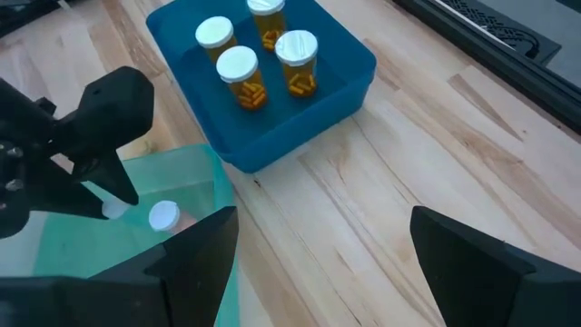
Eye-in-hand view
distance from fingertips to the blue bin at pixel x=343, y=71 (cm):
29
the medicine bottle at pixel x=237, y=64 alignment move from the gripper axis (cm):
left: 7, up: 5
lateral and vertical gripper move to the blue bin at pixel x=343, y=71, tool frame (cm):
right: 5, up: 4
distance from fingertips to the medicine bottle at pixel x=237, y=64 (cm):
26
